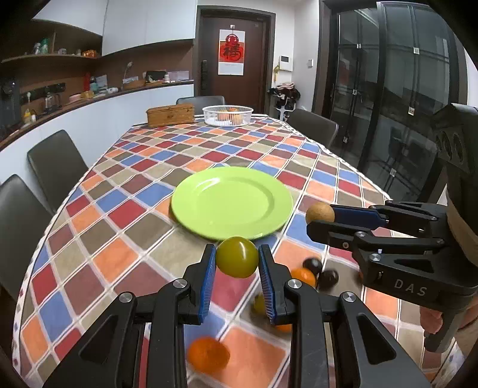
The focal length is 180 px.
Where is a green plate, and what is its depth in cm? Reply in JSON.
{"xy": [220, 202], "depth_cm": 33.9}
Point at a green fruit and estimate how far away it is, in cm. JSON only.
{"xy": [236, 255], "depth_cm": 10.9}
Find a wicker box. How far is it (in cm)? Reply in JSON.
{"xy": [181, 113], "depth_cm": 84.0}
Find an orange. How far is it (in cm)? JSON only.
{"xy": [304, 275], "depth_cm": 19.6}
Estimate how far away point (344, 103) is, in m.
1.390
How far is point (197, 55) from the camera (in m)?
1.569
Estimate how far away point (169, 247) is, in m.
0.254
